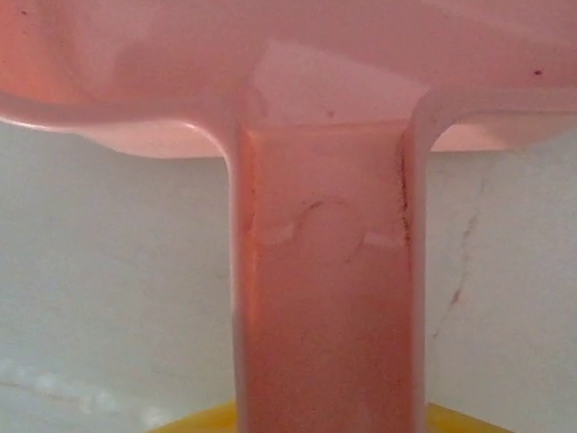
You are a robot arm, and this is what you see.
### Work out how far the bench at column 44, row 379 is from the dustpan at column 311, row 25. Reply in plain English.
roughly 9.4 cm

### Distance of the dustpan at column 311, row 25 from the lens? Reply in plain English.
Depth: 11.1 cm.

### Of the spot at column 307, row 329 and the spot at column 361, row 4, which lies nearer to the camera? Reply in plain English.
The closer one is the spot at column 307, row 329.

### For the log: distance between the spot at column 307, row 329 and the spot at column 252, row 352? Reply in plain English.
roughly 0.8 cm

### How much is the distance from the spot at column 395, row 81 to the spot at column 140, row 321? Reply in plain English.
~7.4 cm

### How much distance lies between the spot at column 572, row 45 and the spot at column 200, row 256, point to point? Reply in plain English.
They're about 9.0 cm apart.

